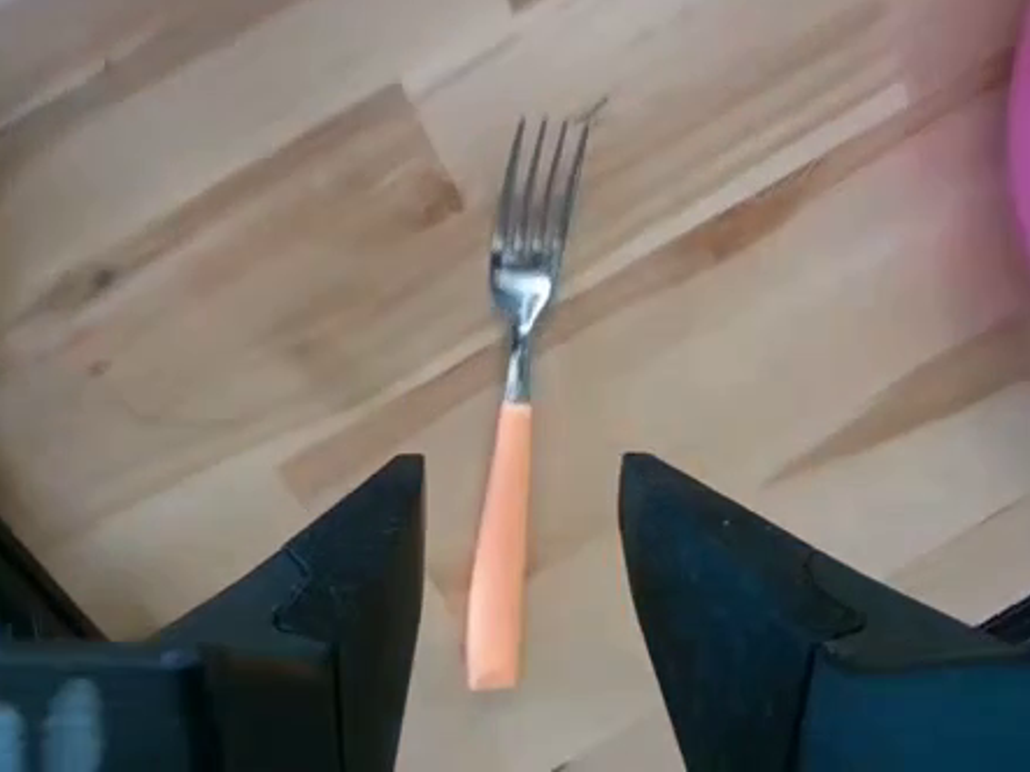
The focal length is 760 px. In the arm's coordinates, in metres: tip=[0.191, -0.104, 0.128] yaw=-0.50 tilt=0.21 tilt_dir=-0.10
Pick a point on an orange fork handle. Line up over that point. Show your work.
Orange fork handle: pixel (503, 545)
Where the gripper would land: (412, 304)
Offset right in the image: about 0.030 m
Offset up in the image: about -0.088 m
Image right, in the arm's axes = (cos(yaw), sin(yaw)) = (cos(-0.50), sin(-0.50)) = (0.878, -0.479)
Image up, in the arm's axes = (-sin(yaw), cos(yaw)) = (0.479, 0.878)
Move = offset right * image right + offset up * image up = 0.030 * (0.878, -0.479) + (-0.088) * (0.479, 0.878) = (-0.016, -0.092) m
Target = tip + move = (0.191, -0.104) + (-0.016, -0.092) = (0.175, -0.196) m
Length of the move = sqrt((-0.016)^2 + (-0.092)^2) = 0.093 m
Lined up before the move (within 0.02 m)? 0.093 >= 0.02, so no
